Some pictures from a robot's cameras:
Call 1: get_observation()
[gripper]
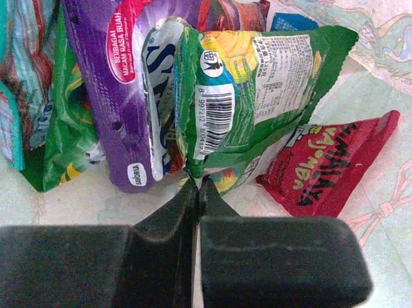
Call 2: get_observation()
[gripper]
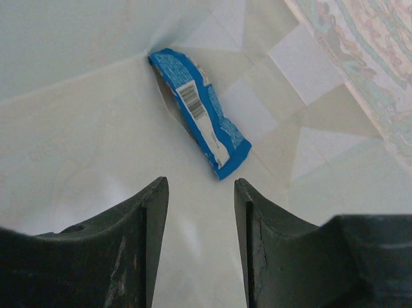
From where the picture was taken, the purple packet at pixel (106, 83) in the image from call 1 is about 12.2 centimeters away.
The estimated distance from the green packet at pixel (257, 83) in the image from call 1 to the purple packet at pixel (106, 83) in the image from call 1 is 7.3 centimeters.
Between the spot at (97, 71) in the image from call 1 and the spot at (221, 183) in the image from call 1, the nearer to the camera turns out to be the spot at (97, 71) in the image from call 1.
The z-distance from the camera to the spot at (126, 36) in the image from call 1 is 11.0 centimeters.
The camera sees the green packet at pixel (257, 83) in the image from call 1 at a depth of 11.9 centimeters.
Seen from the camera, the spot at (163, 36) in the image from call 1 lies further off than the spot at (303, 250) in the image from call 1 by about 8.3 centimeters.
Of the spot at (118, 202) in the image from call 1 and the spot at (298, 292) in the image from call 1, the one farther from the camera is the spot at (118, 202) in the image from call 1.
